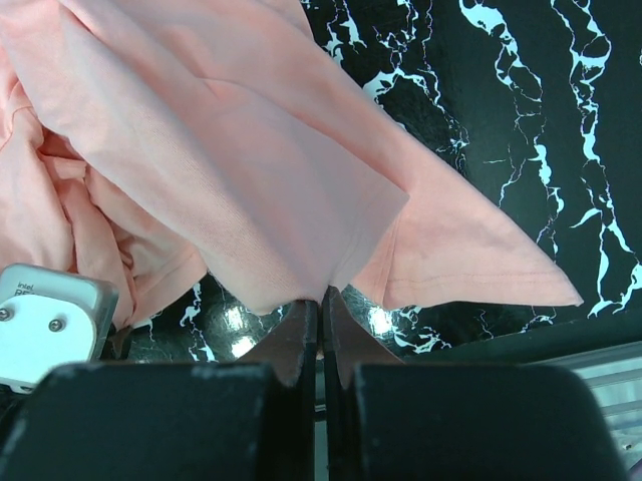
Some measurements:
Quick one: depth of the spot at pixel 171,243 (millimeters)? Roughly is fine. 291
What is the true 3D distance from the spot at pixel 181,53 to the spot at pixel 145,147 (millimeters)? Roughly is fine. 88
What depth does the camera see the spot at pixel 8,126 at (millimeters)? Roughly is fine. 252
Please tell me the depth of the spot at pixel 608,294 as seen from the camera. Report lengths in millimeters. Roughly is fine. 299
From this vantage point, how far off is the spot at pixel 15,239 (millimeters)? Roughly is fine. 262
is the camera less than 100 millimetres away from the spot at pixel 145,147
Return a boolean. false
